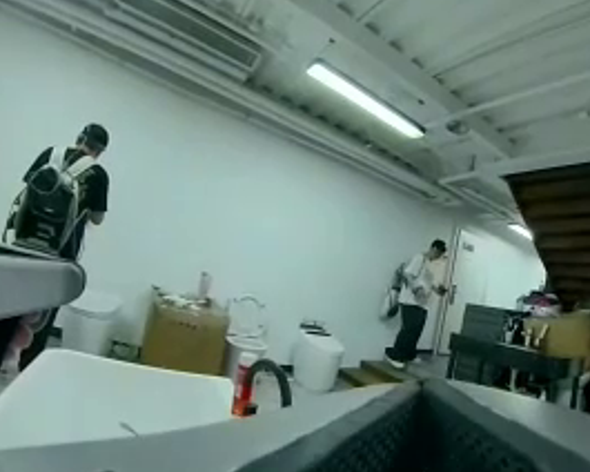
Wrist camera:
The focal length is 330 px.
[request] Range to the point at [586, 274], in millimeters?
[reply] 3199 mm
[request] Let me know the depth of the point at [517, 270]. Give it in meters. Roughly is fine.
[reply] 5.03 m
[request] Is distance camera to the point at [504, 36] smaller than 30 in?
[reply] No
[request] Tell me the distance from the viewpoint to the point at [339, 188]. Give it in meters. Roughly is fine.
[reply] 4.06 m
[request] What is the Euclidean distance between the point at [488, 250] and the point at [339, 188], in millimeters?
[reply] 2848 mm
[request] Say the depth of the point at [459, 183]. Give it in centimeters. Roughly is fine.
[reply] 386 cm
